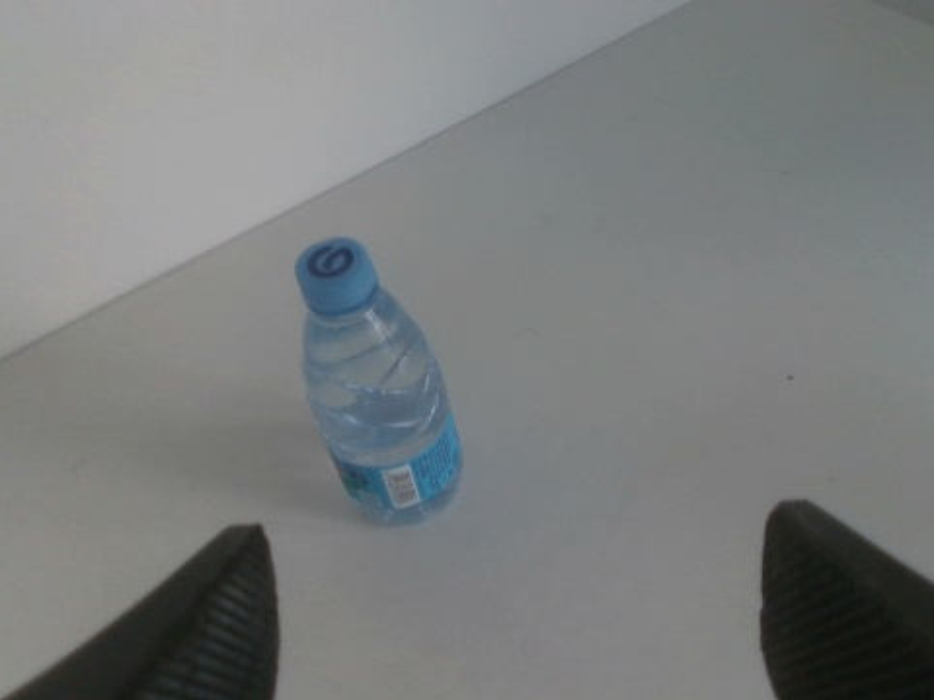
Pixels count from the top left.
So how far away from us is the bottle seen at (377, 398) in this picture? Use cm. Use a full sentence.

The range from the camera to the bottle seen at (377, 398) is 38.0 centimeters.

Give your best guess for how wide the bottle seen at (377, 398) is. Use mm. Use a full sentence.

The bottle seen at (377, 398) measures 58 millimeters across.

